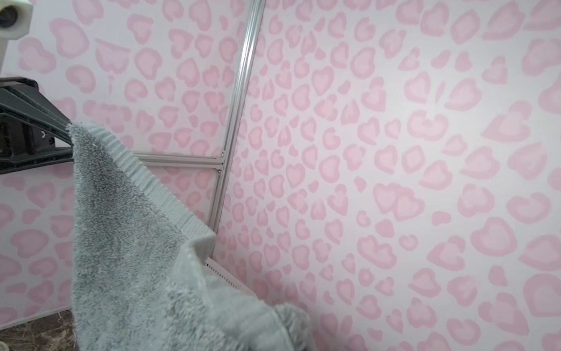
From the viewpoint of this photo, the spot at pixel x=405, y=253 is 61cm away.
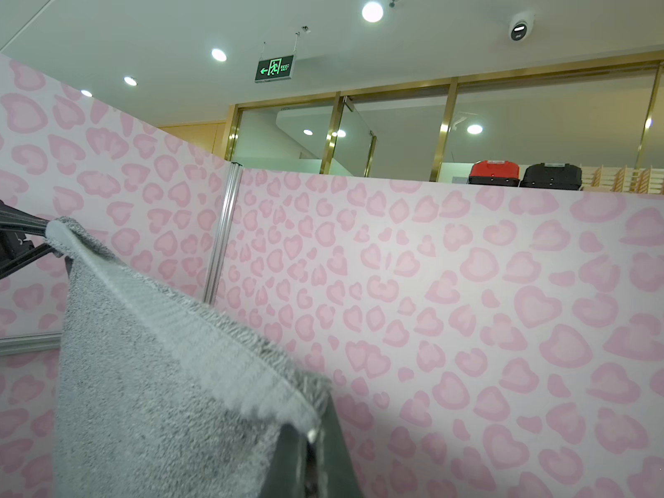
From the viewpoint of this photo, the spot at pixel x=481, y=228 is 63cm away.
